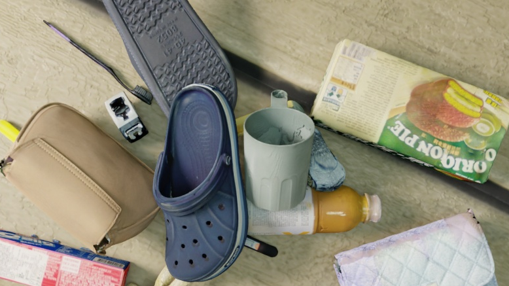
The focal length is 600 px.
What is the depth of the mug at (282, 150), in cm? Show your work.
Edges: (278, 90), (278, 211)
True size ≈ 15.2 cm
Size in the image = 211 - 90 = 121 px
Depth = focal length · true size / size in the image = 600 · 15.2 / 121 = 75.4 cm
